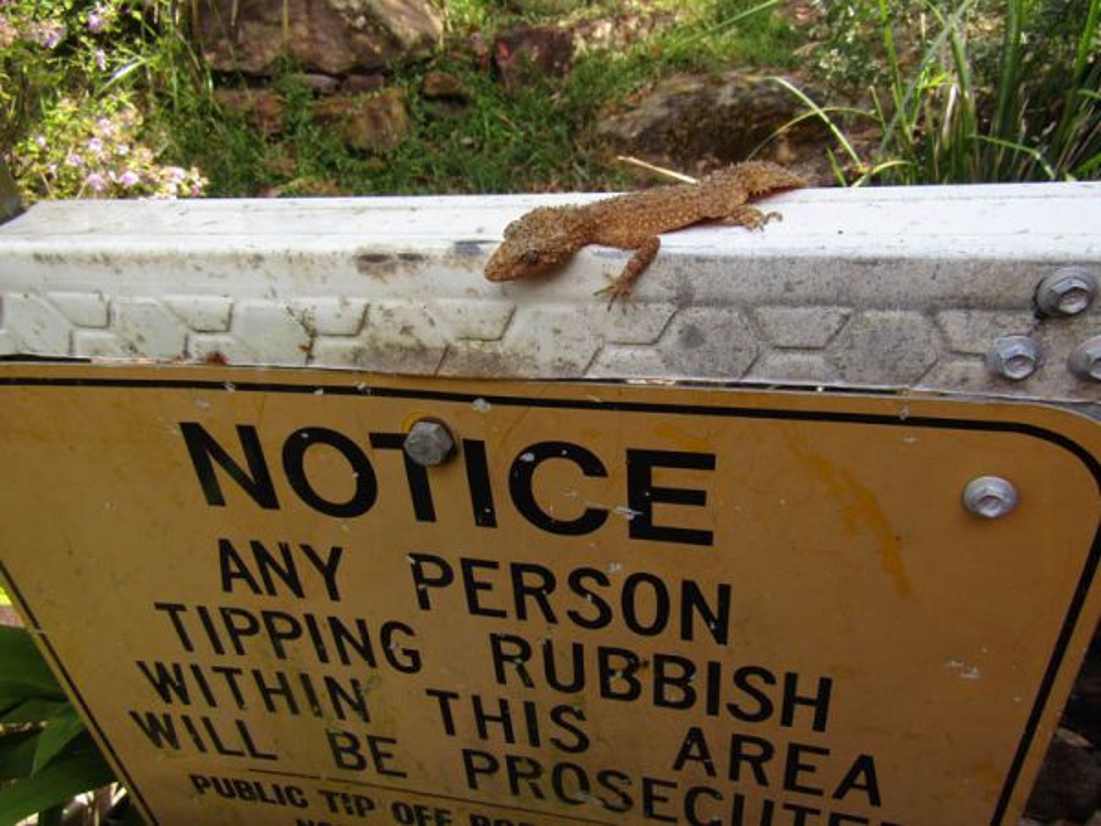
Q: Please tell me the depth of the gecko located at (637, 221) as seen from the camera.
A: approximately 25.8 cm
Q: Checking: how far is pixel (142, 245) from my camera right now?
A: approximately 26.8 cm
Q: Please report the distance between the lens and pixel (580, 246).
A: approximately 25.6 cm
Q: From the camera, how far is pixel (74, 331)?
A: approximately 28.1 cm
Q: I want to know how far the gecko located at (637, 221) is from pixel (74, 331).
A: approximately 15.9 cm
